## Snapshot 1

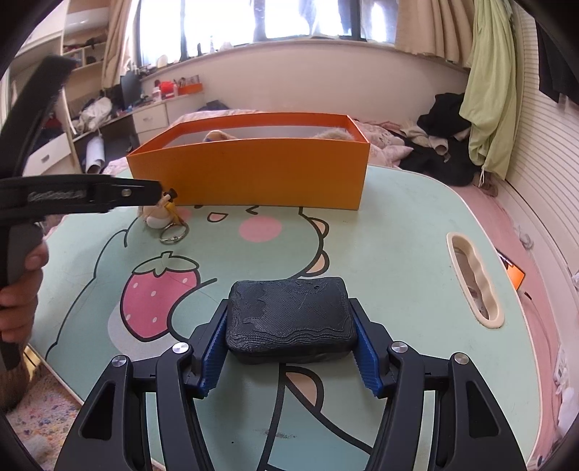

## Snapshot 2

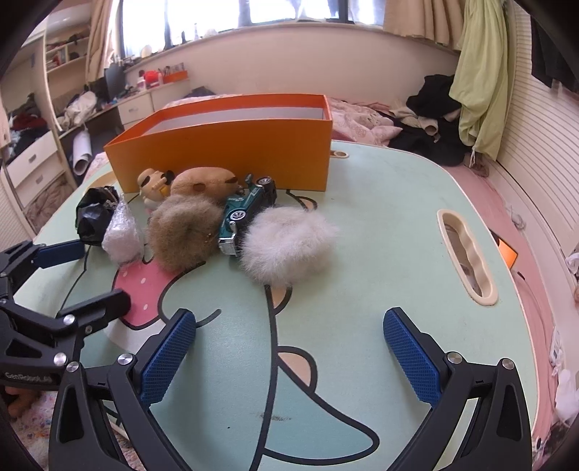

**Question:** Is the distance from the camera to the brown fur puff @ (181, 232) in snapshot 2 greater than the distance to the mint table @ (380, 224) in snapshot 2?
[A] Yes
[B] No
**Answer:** [B]

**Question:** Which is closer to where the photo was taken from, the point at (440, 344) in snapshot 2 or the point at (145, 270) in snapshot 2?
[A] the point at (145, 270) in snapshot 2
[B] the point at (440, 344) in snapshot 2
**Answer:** [B]

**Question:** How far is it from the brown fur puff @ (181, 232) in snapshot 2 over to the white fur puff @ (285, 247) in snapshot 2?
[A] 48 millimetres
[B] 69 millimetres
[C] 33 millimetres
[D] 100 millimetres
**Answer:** [B]

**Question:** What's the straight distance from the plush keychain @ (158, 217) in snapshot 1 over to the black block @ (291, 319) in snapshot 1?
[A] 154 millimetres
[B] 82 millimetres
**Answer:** [A]

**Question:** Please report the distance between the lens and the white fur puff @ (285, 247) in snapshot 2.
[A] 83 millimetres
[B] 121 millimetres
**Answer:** [B]

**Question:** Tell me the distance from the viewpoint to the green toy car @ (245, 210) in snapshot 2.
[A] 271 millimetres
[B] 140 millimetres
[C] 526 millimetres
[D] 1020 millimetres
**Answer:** [B]

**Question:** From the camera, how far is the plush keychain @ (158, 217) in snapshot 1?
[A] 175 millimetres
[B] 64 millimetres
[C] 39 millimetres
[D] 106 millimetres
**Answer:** [A]

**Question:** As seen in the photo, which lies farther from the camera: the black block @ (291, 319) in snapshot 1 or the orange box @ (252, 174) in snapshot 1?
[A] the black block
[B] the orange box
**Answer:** [B]

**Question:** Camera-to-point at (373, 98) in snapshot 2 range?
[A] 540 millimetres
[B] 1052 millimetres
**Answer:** [B]

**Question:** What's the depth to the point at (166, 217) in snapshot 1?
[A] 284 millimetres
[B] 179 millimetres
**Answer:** [B]

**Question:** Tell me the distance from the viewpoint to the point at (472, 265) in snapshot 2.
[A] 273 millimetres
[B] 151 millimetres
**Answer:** [B]

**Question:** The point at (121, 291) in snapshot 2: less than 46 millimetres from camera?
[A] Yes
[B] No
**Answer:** [B]

